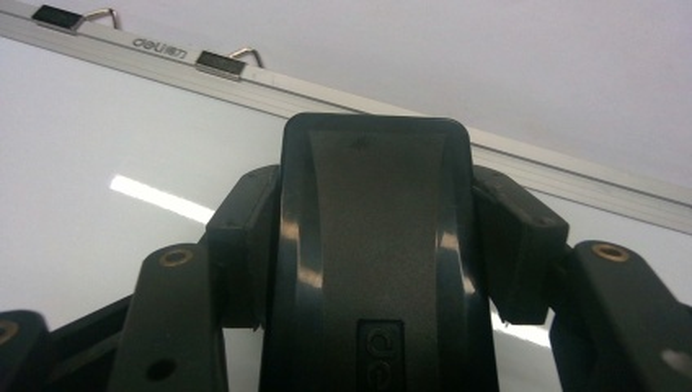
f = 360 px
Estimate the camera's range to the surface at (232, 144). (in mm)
127 millimetres
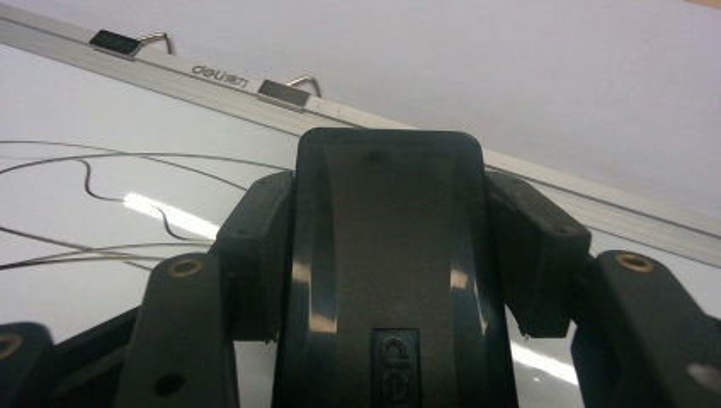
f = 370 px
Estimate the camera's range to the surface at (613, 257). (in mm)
69 millimetres
